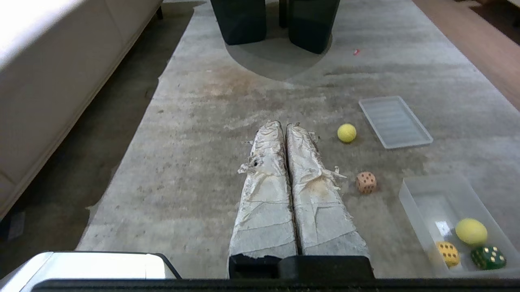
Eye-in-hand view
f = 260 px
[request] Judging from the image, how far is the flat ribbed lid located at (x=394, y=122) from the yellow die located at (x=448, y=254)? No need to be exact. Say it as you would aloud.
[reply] fifty-three centimetres
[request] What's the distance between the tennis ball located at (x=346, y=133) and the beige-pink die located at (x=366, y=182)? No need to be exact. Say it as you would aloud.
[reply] twenty-one centimetres
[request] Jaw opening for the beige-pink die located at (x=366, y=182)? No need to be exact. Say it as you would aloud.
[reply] six centimetres
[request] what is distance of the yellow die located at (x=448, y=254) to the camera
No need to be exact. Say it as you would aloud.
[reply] sixty-four centimetres
